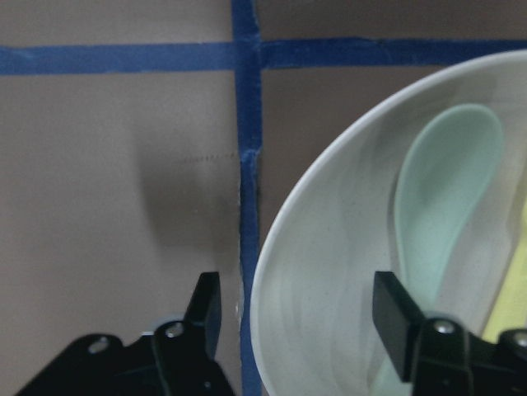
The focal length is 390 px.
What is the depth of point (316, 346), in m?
0.19
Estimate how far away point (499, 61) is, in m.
0.15
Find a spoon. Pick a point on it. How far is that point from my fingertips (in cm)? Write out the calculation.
Where the fingertips would meet: at (298, 290), depth: about 15.9 cm
Spoon: at (453, 158), depth: about 15.5 cm
Ahead = object depth - fingertip depth = 15.5 - 15.9 = -0.4 cm
Right of the fingertips: about 6.2 cm
Down from the fingertips: about -5.4 cm
Total distance = sqrt(ahead^2 + right^2 + down^2) = sqrt((-0.4)^2 + 6.2^2 + (-5.4)^2) = 8.2 cm
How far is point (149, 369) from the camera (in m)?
0.10
